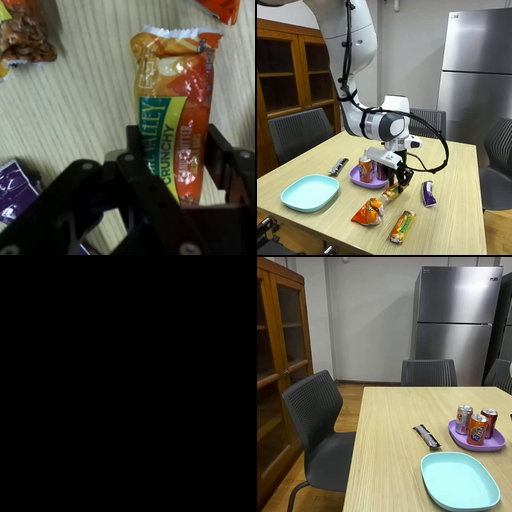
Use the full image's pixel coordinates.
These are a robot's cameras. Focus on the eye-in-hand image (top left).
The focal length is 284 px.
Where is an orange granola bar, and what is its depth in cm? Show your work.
Pixel: (168, 81)
Edges: (137, 108), (209, 117)
Span in pixels = √((209 − 137)² + (117 − 108)²) = 73 px
Actual span ≈ 3.9 cm
Depth = focal length × actual span ÷ span in pixels = 284 × 3.9 ÷ 73 = 15.2 cm
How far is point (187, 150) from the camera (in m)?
0.16
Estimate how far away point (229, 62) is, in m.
0.19
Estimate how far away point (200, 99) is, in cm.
14.8
